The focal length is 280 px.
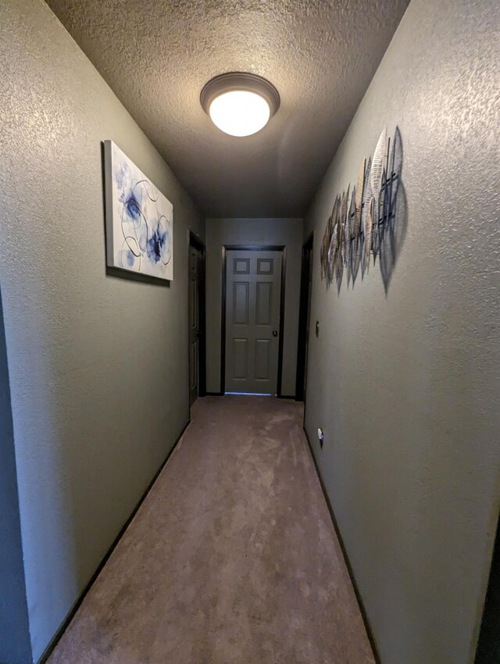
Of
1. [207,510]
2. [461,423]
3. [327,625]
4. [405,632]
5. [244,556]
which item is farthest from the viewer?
[207,510]

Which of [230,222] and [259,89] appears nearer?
[259,89]

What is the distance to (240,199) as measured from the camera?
2852mm

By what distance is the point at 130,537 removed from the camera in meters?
1.56

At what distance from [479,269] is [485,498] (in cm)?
48

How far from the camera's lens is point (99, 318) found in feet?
4.31

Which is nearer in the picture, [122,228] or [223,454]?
[122,228]

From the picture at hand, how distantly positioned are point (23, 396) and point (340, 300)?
1581 millimetres

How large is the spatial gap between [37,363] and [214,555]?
4.29 ft

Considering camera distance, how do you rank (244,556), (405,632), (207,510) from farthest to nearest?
(207,510) > (244,556) > (405,632)

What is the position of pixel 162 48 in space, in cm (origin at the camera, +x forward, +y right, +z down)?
(112, -35, -115)

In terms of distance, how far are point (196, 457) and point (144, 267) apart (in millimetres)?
1625

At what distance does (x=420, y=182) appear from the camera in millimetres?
840

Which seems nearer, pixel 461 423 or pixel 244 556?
pixel 461 423

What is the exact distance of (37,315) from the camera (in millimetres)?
959

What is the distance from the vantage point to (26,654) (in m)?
0.97

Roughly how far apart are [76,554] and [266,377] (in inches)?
113

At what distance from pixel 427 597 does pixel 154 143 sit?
8.20 ft

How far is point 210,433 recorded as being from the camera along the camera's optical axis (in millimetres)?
2789

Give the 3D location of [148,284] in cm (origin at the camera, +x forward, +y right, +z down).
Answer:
(183, -68, -31)

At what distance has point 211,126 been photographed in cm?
162

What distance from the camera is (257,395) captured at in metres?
3.88

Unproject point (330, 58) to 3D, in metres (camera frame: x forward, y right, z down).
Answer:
(1.15, 0.34, -1.14)
